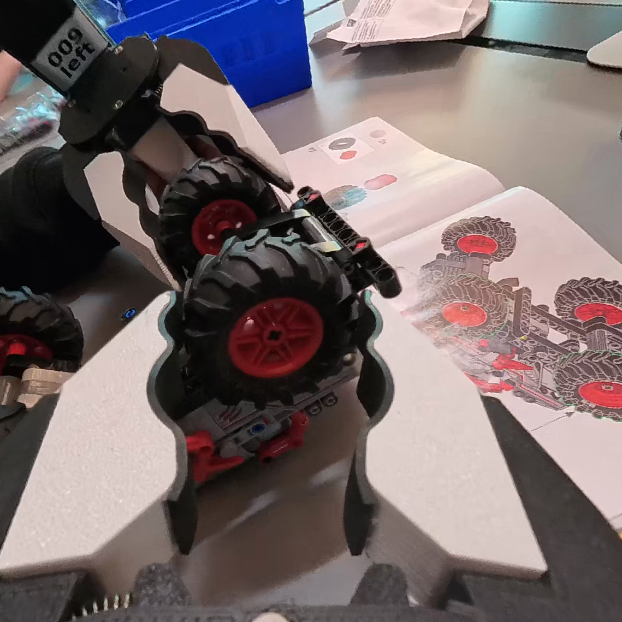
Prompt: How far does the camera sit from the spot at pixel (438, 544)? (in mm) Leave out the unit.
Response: 64

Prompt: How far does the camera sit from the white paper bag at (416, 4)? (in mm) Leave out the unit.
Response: 523

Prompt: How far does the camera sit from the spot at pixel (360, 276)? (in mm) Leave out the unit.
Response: 152

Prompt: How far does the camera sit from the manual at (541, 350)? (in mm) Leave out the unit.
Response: 225

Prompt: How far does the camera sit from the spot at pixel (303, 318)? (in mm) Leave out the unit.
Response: 128

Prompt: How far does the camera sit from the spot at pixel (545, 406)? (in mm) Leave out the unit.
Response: 205

